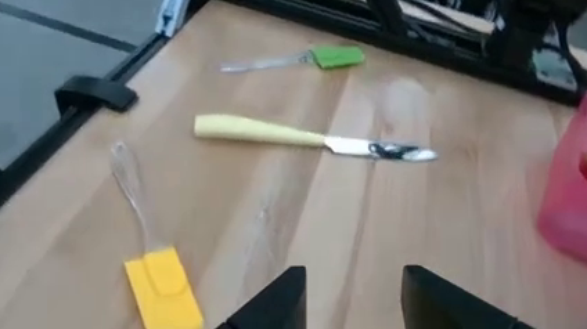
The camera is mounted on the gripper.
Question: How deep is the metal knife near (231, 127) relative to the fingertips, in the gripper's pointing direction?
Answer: about 26.7 centimeters

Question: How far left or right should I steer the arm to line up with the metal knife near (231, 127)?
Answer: left 7.3 centimeters

